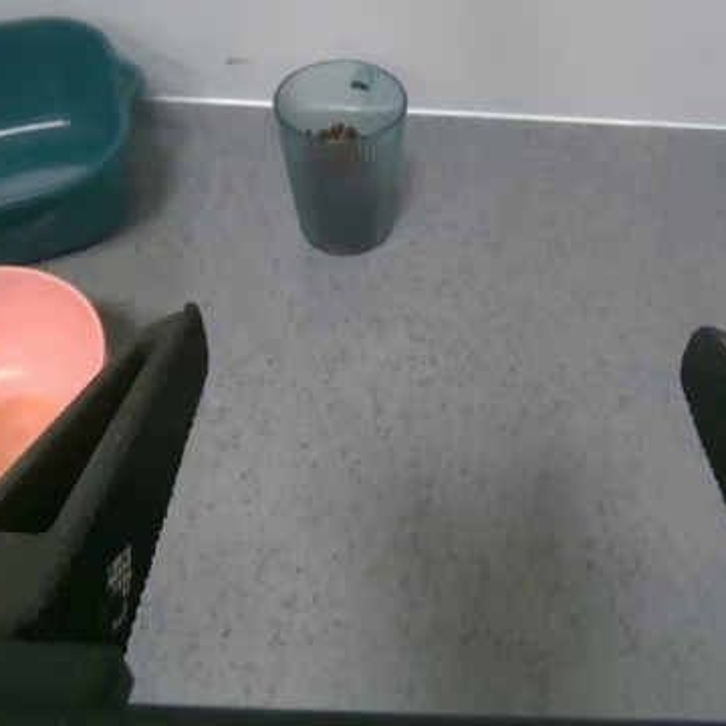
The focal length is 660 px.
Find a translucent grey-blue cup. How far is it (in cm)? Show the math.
Position in the image: (341, 97)
Opposite edges: (340, 61), (340, 253)
Size in pixels = 253 − 61 = 192 px
True size ≈ 12.9 cm
Depth = focal length × true size ÷ size in pixels = 660 × 12.9 ÷ 192 = 44.3 cm
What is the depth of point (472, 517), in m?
0.37
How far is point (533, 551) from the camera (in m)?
0.36
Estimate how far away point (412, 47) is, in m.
0.53
